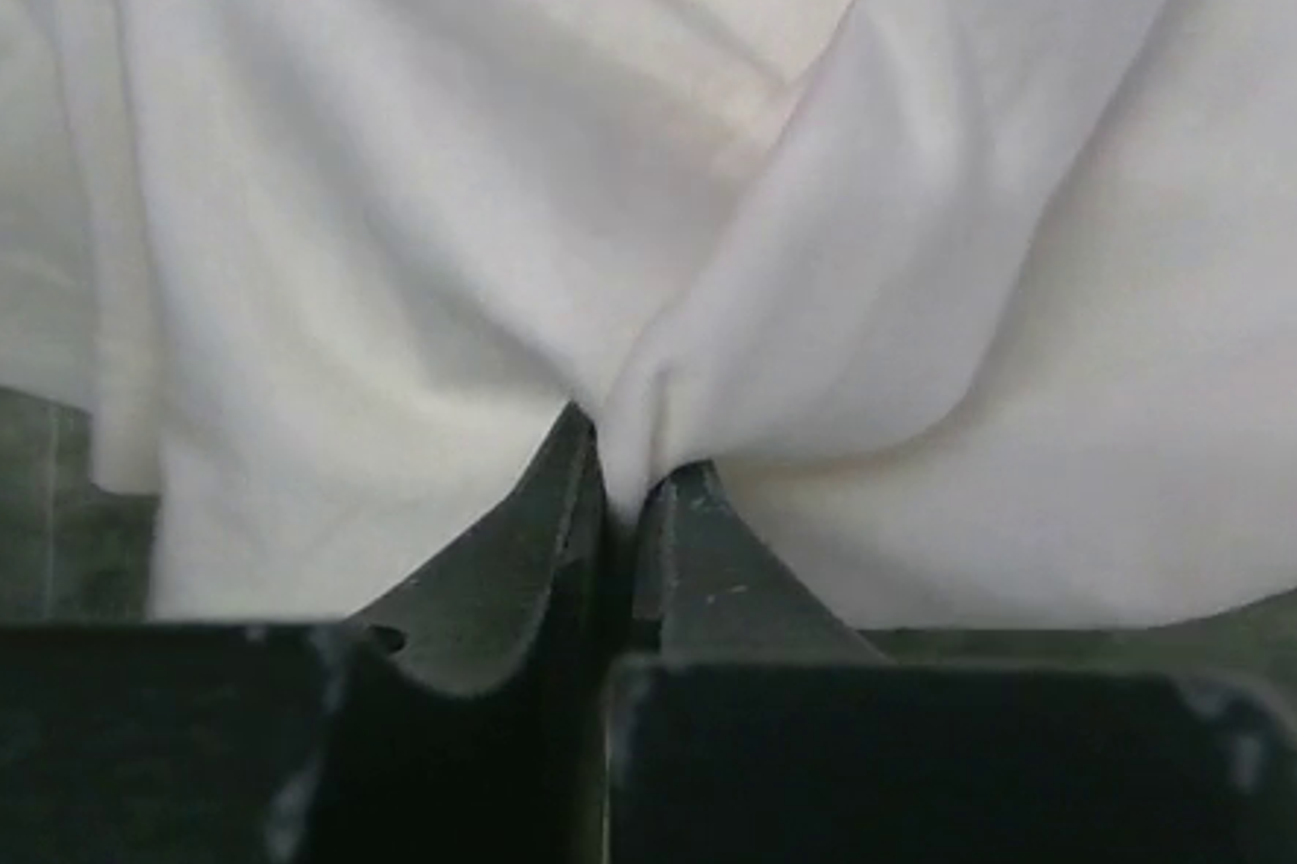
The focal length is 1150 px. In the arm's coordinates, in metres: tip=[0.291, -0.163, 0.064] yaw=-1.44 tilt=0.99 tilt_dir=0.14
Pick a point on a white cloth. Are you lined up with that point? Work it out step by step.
White cloth: pixel (1116, 247)
Spot straight below the gripper: (662, 431)
Gap right in the image: about 0.073 m
Gap up in the image: about 0.030 m
Image right, in the arm's axes = (cos(yaw), sin(yaw)) = (cos(-1.44), sin(-1.44)) = (0.130, -0.991)
Image up, in the arm's axes = (-sin(yaw), cos(yaw)) = (0.991, 0.130)
Move = gap right * image right + gap up * image up = 0.073 * (0.130, -0.991) + 0.030 * (0.991, 0.130) = (0.039, -0.068) m
New position = tip + move = (0.291, -0.163) + (0.039, -0.068) = (0.330, -0.231) m
Length of the move = sqrt(0.039^2 + (-0.068)^2) = 0.078 m
Lined up (within 0.02 m)? 0.078 >= 0.02, so no
